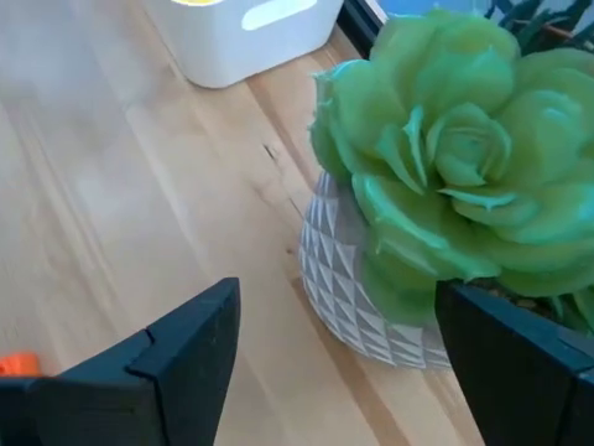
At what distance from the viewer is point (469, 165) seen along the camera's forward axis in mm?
114

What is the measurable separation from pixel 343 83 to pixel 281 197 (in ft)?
0.52

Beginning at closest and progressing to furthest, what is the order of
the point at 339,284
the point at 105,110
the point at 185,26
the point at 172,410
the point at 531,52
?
1. the point at 172,410
2. the point at 531,52
3. the point at 339,284
4. the point at 185,26
5. the point at 105,110

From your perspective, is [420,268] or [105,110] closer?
[420,268]

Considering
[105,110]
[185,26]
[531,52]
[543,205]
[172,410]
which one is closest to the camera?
[172,410]

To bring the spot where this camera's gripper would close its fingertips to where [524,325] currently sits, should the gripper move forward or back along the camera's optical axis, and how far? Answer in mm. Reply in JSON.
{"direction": "back", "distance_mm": 35}

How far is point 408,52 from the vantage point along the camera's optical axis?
12.4 centimetres

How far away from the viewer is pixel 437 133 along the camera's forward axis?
0.11m

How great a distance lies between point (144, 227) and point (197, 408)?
199 millimetres

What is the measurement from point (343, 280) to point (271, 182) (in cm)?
13.5

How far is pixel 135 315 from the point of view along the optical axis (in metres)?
0.24

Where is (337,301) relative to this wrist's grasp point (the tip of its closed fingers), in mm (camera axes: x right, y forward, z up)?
(6, 71, -16)

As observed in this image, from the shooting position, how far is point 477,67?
11.6cm

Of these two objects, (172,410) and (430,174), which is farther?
(430,174)

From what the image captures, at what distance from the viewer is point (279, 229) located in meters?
0.27

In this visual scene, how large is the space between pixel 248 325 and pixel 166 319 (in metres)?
0.17

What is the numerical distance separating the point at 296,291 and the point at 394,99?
158mm

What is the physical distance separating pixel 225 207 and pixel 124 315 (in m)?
0.09

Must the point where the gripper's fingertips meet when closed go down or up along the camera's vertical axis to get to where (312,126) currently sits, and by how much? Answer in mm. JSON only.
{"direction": "up", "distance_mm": 49}

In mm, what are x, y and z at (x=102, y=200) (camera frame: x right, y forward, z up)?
(-125, 258, 15)

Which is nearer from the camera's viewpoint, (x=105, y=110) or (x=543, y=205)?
(x=543, y=205)

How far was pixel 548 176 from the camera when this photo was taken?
0.362ft

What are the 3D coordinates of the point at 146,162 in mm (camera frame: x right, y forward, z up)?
(-101, 271, 40)

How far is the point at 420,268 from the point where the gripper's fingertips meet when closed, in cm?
2.2

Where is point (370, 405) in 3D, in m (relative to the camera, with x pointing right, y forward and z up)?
(0.044, 0.235, -0.108)

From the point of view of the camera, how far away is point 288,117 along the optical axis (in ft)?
0.98

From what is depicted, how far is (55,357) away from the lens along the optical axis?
0.733 feet
